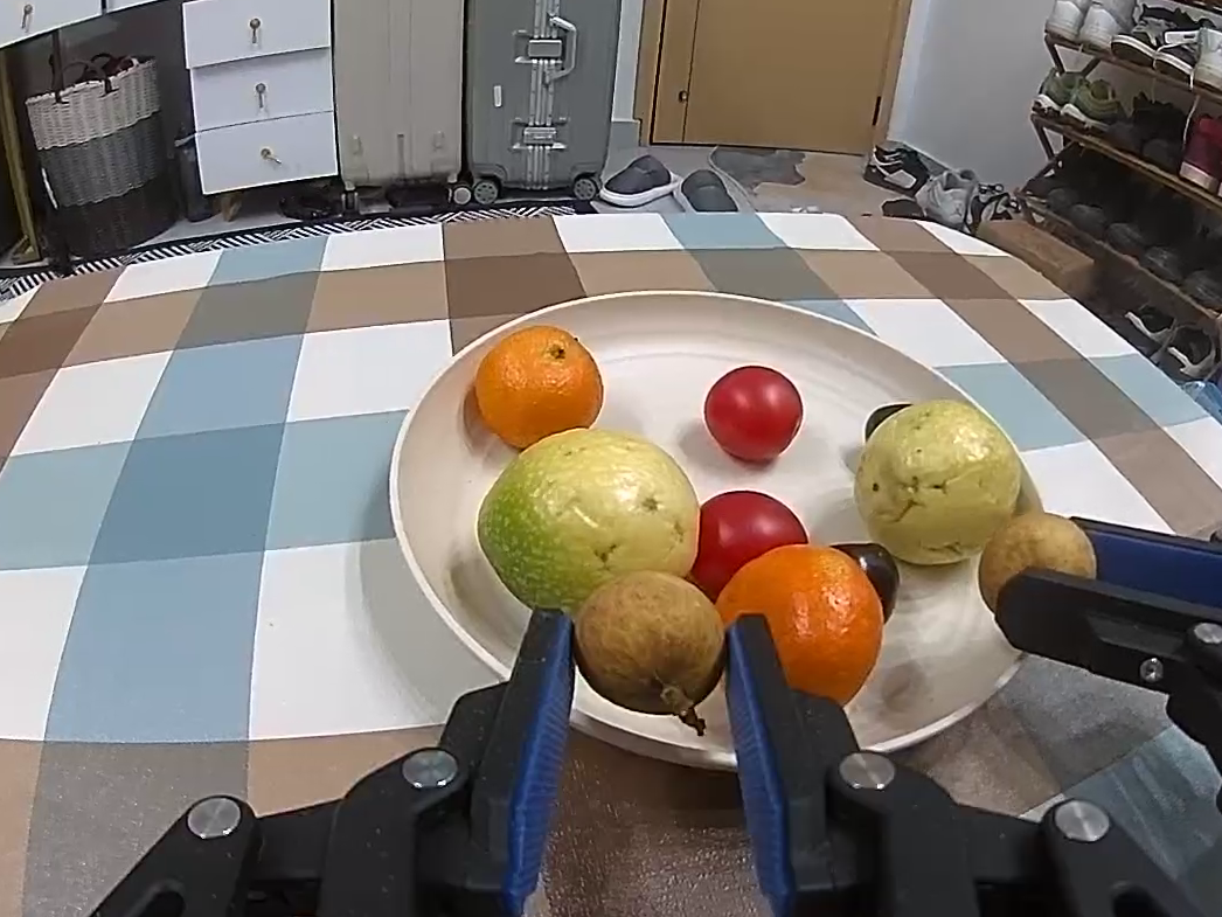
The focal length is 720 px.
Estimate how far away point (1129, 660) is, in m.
0.11
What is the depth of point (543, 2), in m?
1.47
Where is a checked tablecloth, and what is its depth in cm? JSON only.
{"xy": [145, 463], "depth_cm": 21.2}
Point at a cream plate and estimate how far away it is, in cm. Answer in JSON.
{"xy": [916, 708], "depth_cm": 16.3}
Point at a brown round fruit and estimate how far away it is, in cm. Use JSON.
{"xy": [650, 644], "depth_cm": 11.0}
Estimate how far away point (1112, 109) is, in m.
1.43
